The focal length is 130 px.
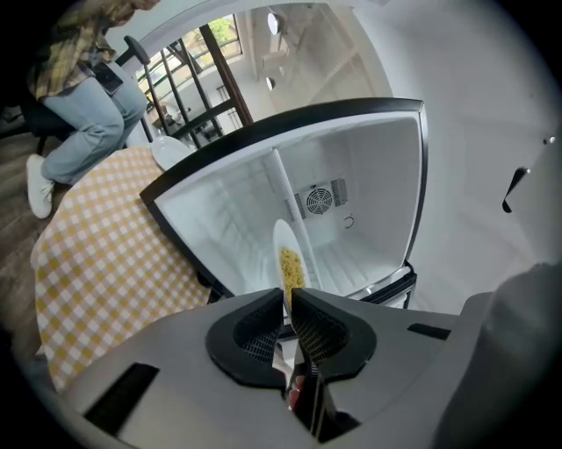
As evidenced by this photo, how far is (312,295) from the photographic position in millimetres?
87

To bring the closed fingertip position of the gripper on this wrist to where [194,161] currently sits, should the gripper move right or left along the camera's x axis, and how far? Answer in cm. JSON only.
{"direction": "left", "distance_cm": 11.0}

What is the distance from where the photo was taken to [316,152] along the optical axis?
0.326 metres

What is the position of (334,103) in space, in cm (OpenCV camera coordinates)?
(5.6, -13.4, 11.5)

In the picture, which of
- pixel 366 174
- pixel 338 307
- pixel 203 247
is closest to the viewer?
pixel 338 307

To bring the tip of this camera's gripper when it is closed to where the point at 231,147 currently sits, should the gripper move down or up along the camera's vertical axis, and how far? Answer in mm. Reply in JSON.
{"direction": "up", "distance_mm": 134}

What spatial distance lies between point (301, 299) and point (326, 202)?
0.351 meters

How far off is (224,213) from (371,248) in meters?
0.449

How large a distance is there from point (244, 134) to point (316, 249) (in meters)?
0.426

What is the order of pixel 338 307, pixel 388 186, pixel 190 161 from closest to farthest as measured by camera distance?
pixel 338 307, pixel 190 161, pixel 388 186

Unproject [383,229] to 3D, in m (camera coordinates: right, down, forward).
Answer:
(0.281, 0.020, 0.328)

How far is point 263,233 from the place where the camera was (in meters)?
0.426

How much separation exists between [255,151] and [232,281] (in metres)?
0.240

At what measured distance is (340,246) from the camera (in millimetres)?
440

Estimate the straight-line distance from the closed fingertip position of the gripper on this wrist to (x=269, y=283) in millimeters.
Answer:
336

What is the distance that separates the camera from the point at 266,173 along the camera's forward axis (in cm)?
33.8

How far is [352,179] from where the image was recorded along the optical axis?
1.227ft

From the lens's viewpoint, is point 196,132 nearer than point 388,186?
No

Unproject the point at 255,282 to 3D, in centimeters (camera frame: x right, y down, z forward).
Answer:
(-7.8, 16.7, 34.4)

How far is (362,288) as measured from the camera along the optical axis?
0.302 meters

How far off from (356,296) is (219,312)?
1.173 ft

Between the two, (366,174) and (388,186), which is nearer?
(388,186)

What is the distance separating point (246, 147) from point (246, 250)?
29.5 cm

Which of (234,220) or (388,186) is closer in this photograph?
(388,186)

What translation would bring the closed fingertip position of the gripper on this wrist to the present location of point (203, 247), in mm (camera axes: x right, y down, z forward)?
(-145, -10, 92)

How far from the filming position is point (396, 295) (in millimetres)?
261

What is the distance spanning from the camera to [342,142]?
0.319 meters
